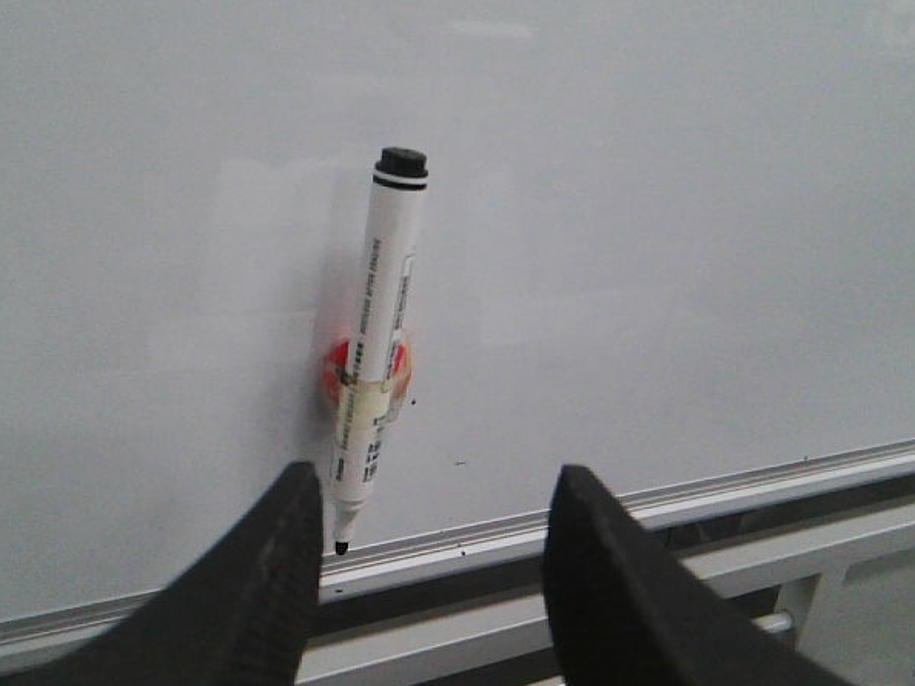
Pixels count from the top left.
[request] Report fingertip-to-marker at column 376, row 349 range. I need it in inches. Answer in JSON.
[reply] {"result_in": 4.4}
